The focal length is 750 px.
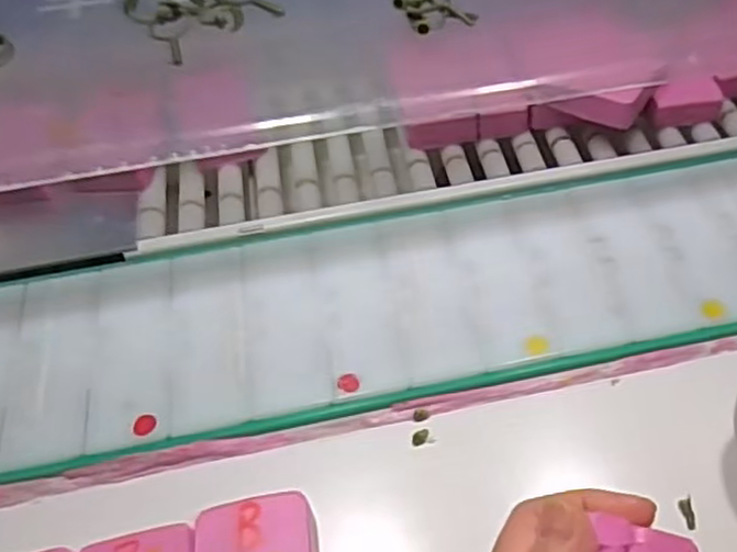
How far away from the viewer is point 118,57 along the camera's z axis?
0.489 meters

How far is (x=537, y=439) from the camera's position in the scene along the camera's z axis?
0.345 meters

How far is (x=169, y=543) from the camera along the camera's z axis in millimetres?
314

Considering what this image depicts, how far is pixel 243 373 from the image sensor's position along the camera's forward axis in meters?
0.379

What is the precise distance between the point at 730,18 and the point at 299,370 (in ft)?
1.191

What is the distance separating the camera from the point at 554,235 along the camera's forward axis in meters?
0.410

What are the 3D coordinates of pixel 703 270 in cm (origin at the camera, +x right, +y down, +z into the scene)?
(18.0, -0.3, 38.2)

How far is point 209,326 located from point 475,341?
5.39 inches

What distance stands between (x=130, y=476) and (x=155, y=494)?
22mm

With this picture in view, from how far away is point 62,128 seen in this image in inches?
20.03

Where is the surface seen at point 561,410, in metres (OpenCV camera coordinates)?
(0.094, 0.065, 0.351)

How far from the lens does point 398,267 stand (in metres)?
0.409

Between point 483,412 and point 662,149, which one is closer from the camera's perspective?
point 483,412

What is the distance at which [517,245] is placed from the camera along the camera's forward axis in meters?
0.409

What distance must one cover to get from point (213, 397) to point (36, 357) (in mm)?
96

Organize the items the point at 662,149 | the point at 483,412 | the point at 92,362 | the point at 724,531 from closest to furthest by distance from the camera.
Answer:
the point at 724,531 → the point at 483,412 → the point at 92,362 → the point at 662,149

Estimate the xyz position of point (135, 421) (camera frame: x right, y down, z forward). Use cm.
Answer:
(-10.6, 6.9, 36.7)

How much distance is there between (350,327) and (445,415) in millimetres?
68

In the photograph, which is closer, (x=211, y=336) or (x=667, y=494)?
(x=667, y=494)

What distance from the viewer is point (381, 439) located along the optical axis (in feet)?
1.157

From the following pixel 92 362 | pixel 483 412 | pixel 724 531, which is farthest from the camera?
pixel 92 362

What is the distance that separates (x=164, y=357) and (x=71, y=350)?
0.048m
